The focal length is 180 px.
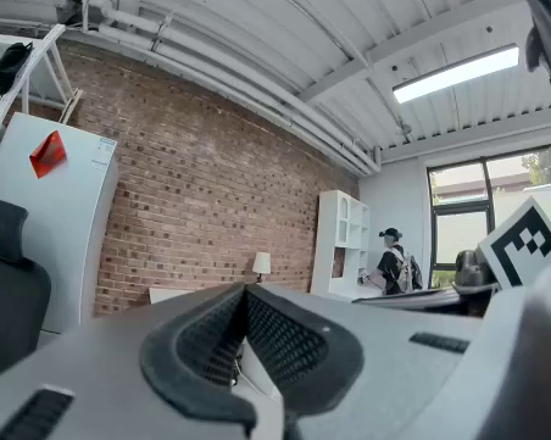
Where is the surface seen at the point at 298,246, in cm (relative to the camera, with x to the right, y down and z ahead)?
(26.5, 31.5, 217.4)

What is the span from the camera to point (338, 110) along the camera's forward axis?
6.969 feet

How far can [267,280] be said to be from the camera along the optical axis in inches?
73.27

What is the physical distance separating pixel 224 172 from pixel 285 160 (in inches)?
32.35

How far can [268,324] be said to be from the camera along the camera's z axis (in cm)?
9.3

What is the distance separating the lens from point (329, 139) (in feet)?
7.17

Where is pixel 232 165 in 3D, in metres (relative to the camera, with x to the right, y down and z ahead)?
(-0.389, -0.499, 1.580)

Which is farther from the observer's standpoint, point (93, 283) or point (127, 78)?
point (127, 78)

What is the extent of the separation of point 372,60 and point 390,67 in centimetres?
42.7

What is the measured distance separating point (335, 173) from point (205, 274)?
94.00 inches

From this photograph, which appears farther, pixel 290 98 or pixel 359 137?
pixel 359 137

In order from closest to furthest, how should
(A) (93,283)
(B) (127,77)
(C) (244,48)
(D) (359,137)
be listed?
(A) (93,283) → (B) (127,77) → (C) (244,48) → (D) (359,137)

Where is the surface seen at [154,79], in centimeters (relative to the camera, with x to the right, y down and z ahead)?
(-98.0, -115.8, 104.4)

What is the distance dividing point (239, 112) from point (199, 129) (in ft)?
1.69

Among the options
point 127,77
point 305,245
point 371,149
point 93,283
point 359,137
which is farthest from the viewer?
point 371,149

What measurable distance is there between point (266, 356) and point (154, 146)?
4.894 ft

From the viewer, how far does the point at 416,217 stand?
2.70m

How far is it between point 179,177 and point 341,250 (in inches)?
91.67

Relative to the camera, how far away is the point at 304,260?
2246 millimetres

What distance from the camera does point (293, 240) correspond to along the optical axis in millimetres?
2118

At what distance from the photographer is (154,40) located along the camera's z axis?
782mm

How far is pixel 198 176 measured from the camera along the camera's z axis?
1363mm

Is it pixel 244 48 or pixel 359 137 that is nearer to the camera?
pixel 244 48
